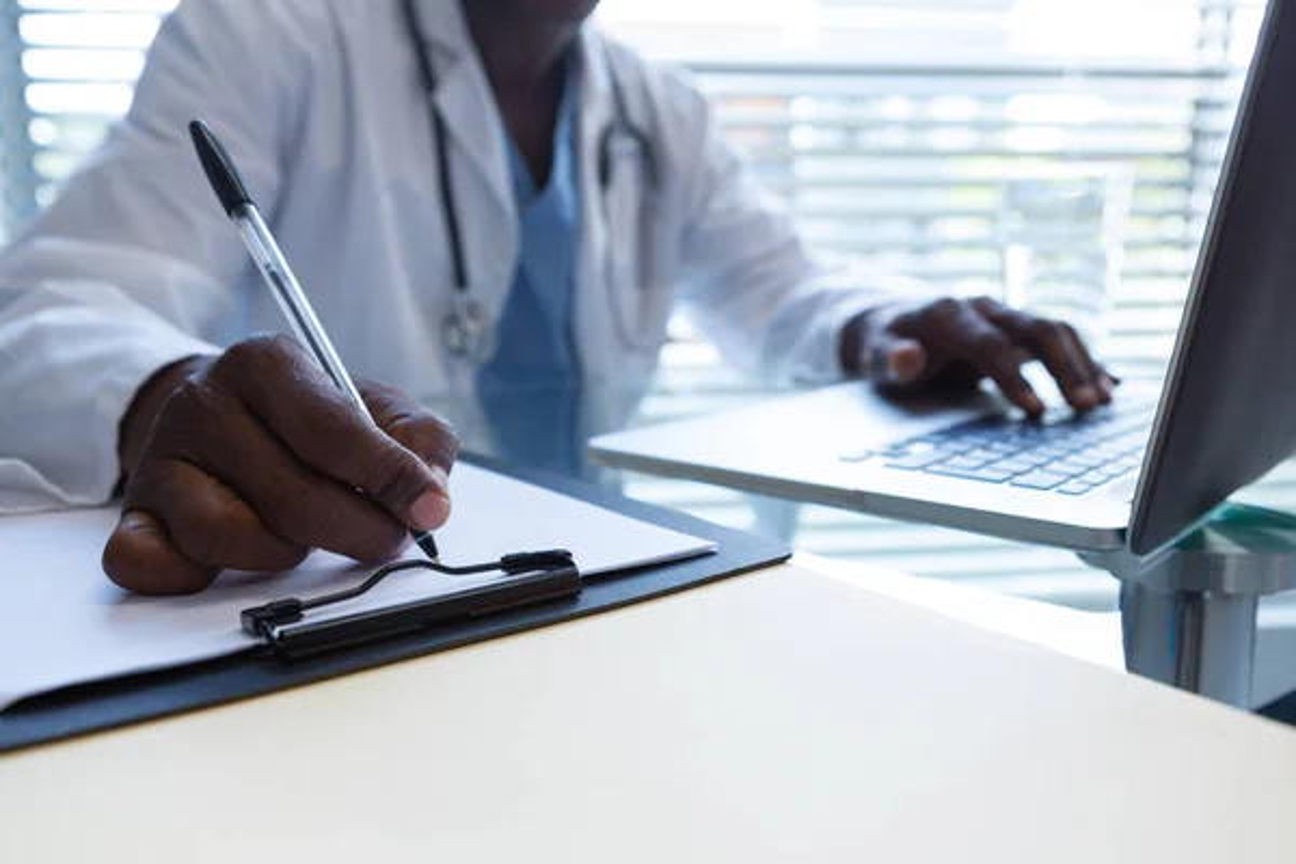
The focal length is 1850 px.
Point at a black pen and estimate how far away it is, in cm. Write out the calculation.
Location: (277, 273)
Edge pixels: (195, 122), (437, 554)
Apparent size = √((437 − 195)² + (554 − 122)²) = 495 px
Physical size ≈ 15.6 cm
Distance from the camera = focal length × physical size / apparent size = 1850 × 15.6 / 495 = 58.3 cm
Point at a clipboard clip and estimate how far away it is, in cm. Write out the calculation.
Location: (413, 614)
Edge pixels: (245, 631), (577, 571)
Apparent size = √((577 − 245)² + (631 − 571)²) = 337 px
Physical size ≈ 9.1 cm
Distance from the camera = focal length × physical size / apparent size = 1850 × 9.1 / 337 = 50.0 cm
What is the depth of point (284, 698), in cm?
47.0
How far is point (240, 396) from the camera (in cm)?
54.2
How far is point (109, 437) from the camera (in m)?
0.616
